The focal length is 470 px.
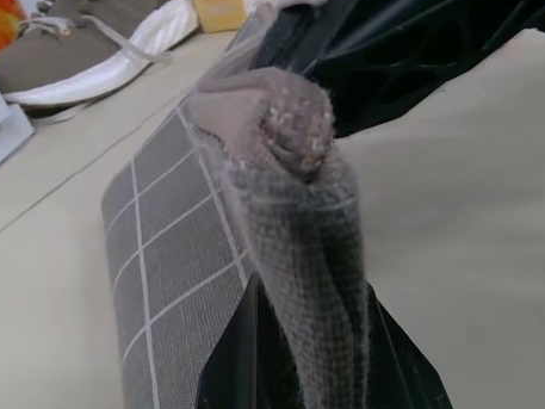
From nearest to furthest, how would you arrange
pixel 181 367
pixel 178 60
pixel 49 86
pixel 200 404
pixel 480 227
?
1. pixel 200 404
2. pixel 181 367
3. pixel 480 227
4. pixel 49 86
5. pixel 178 60

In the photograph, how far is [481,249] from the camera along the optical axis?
15.9 cm

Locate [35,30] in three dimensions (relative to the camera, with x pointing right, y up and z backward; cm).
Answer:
(-20.9, 15.3, -41.2)

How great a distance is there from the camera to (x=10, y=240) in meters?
0.246

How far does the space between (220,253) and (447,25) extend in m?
0.076

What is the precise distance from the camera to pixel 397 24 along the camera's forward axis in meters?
0.080

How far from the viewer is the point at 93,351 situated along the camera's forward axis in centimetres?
15.4

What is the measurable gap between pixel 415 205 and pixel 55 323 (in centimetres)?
14.7

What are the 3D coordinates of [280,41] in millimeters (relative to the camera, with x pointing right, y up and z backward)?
(1, 29, -86)

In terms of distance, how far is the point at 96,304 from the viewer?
177 millimetres

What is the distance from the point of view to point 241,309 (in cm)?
7.2

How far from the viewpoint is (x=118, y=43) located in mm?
423

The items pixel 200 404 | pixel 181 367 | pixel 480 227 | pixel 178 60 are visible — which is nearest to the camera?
pixel 200 404

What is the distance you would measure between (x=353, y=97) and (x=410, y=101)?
0.043 feet

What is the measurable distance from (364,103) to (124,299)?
4.02 inches

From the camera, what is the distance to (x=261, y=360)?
0.208ft

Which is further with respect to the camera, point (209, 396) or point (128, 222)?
point (128, 222)

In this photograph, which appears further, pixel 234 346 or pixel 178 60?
pixel 178 60

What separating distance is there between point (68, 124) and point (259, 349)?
0.370 m

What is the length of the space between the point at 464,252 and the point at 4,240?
22.8 cm

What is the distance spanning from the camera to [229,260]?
12.2 centimetres

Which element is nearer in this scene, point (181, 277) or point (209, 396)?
point (209, 396)

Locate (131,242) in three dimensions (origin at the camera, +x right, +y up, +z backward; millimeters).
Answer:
(-50, -14, -163)
